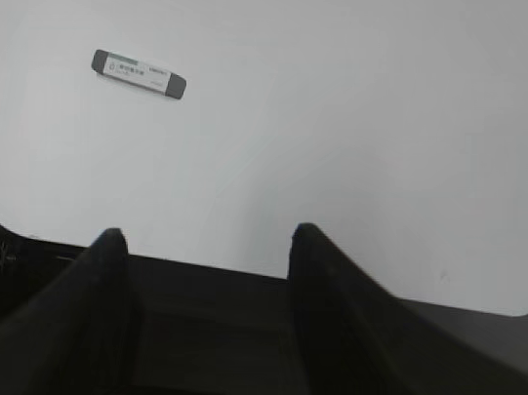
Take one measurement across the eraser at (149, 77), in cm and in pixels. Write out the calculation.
Physical span ~ 6.3 cm
Edges: (93, 59), (185, 89)
Span in the image = sqrt((185 - 93)**2 + (89 - 59)**2) = 97 px
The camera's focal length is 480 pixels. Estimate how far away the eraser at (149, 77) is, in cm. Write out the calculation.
Distance from the camera = focal length * physical span / span in the image = 480 * 6.3 / 97 = 31.2 cm
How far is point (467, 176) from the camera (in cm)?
35.0
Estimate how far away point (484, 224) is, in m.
0.348
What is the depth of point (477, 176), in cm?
35.0
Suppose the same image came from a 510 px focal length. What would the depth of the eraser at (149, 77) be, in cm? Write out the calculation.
Distance from the camera = focal length * physical span / span in the image = 510 * 6.3 / 97 = 33.1 cm
